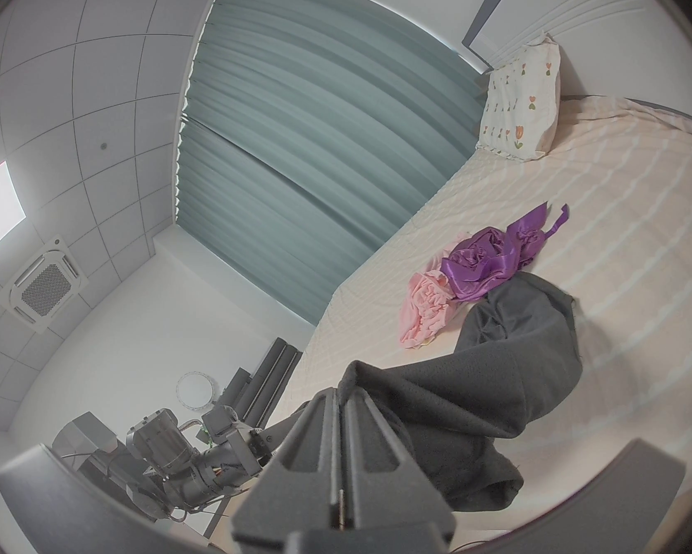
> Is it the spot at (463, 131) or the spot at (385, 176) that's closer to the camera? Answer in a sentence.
Of the spot at (463, 131) and the spot at (385, 176), the camera is closer to the spot at (463, 131).
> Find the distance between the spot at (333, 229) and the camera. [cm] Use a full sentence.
The distance between the camera and the spot at (333, 229) comes out to 205 centimeters.
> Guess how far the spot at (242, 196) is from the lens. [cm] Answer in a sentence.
Looking through the camera, the spot at (242, 196) is about 212 centimeters away.
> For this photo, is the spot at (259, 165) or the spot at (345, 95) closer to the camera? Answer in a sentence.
The spot at (259, 165) and the spot at (345, 95) differ in depth, and the closer of them is the spot at (345, 95).
